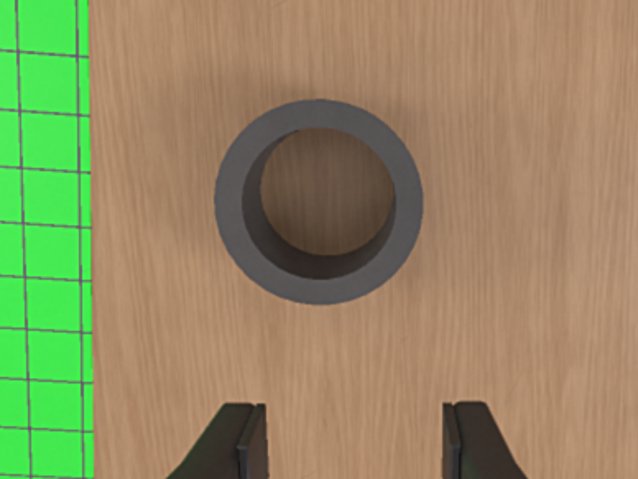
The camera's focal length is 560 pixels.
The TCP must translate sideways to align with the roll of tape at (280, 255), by 0.049 metres left.
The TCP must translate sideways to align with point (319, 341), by 0.033 metres left.
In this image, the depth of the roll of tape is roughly 0.298 metres.
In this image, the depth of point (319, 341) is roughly 0.338 metres.
